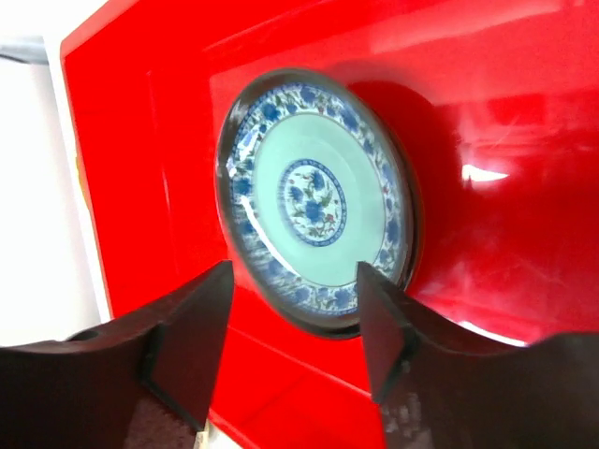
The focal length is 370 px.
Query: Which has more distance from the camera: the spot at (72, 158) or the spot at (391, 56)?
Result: spot at (72, 158)
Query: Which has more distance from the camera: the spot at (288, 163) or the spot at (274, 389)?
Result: spot at (274, 389)
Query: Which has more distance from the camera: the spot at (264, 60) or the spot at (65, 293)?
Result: spot at (65, 293)
